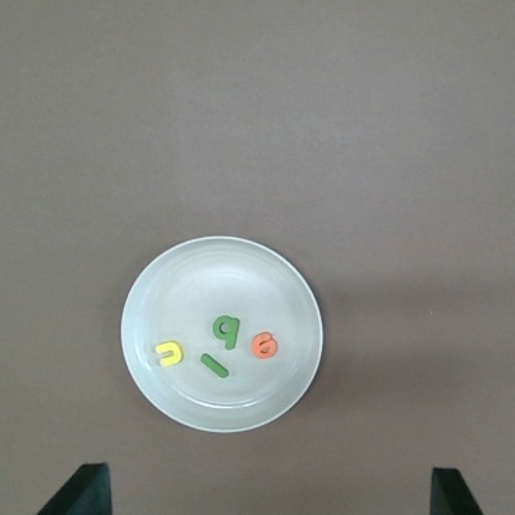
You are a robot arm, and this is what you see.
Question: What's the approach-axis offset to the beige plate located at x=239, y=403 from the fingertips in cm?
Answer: 39

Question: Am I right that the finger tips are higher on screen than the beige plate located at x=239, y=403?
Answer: no

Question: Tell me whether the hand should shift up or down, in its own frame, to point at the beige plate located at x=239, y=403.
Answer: down

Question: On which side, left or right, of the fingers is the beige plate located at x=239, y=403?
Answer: left

